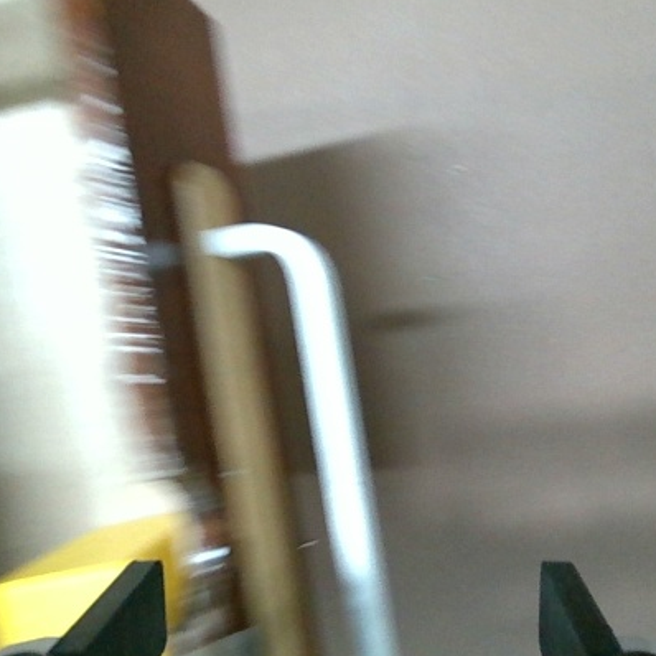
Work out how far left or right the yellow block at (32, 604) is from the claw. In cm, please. 8.6 centimeters left.
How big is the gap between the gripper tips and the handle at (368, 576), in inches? 1.2 inches.
